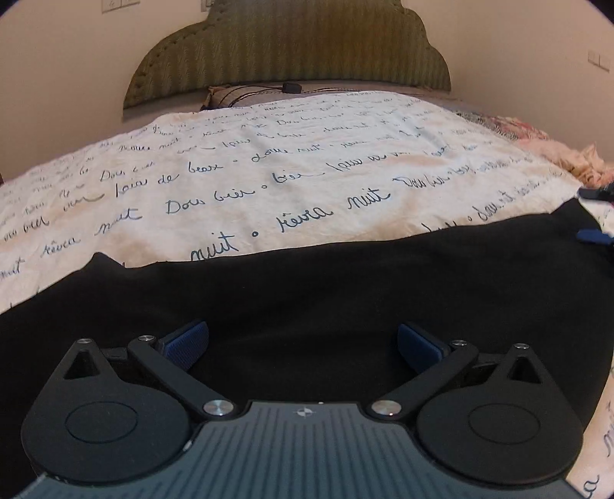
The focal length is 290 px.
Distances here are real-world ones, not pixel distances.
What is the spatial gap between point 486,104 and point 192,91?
189.6 cm

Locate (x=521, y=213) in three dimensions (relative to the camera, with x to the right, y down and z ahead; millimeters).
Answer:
(231, -45, 234)

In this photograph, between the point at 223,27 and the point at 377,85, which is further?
the point at 377,85

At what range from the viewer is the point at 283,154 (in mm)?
294

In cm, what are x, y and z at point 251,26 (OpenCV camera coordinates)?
(-22.5, -100.5, 93.6)

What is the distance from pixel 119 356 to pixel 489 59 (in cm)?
233.1

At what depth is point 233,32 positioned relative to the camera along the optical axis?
923 mm

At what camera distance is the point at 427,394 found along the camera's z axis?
6.3 centimetres

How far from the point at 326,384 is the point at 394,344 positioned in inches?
1.57

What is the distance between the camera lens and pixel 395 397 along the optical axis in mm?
63

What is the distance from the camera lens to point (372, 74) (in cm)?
136.6

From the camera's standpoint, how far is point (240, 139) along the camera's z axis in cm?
33.7

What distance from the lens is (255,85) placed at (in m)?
1.027

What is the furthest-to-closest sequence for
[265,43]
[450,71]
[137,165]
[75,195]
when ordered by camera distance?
[450,71]
[265,43]
[137,165]
[75,195]

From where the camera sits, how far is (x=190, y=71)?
3.117 feet

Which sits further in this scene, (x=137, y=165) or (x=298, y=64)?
(x=298, y=64)

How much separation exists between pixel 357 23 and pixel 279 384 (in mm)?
1658

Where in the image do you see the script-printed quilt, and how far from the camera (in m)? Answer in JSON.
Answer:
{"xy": [268, 172], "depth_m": 0.260}
